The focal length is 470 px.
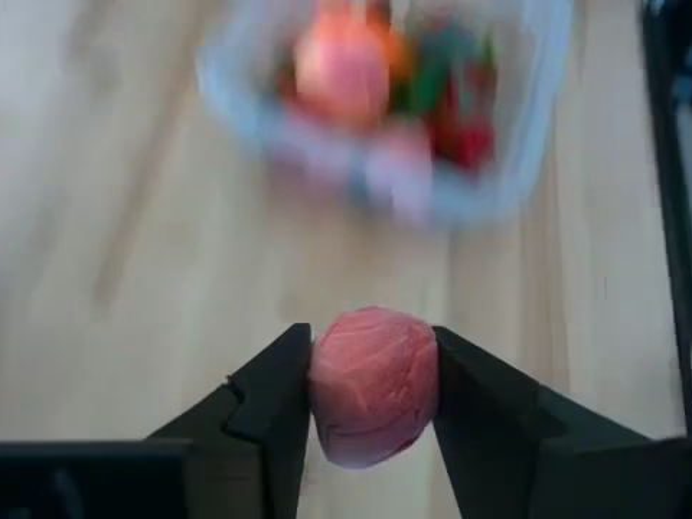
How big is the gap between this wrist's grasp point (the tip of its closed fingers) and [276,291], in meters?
0.18

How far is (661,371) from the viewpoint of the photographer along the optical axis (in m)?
0.31

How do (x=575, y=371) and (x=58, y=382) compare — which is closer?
(x=58, y=382)

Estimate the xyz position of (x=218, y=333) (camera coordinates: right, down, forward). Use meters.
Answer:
(-0.073, 0.042, 0.262)

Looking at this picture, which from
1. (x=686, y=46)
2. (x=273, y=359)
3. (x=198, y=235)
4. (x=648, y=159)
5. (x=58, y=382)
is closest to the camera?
(x=273, y=359)

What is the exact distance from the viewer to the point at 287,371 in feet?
0.26

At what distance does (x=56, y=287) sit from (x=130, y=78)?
156mm

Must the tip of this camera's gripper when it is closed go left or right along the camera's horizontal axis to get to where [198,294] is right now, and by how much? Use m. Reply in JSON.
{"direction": "left", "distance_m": 0.091}

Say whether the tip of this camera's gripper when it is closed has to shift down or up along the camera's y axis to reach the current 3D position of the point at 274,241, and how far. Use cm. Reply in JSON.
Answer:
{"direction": "up", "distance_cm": 3.1}

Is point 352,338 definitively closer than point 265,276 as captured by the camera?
Yes

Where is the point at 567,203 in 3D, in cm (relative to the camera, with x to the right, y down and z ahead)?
(16.2, -4.1, 35.0)

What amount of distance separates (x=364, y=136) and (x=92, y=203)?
0.570ft

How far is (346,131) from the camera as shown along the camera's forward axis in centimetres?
30.1

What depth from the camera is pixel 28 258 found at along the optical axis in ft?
0.84

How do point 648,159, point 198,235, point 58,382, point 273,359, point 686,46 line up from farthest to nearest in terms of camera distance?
point 686,46 → point 648,159 → point 198,235 → point 58,382 → point 273,359

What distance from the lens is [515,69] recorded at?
0.39 m

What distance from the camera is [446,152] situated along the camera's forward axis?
315 millimetres

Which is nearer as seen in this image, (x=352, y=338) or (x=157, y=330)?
(x=352, y=338)

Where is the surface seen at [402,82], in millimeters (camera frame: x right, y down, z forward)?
(38, -120, 319)

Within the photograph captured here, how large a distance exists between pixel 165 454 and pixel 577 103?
43.9 cm

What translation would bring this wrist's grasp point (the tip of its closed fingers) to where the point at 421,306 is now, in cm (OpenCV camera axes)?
(4.2, 0.9, 18.4)

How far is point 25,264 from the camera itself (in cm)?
25.4

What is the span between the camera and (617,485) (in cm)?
4.7

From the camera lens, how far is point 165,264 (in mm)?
271

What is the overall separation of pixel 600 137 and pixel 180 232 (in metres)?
0.33

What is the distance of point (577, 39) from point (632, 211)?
0.17m

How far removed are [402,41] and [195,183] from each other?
0.18 metres
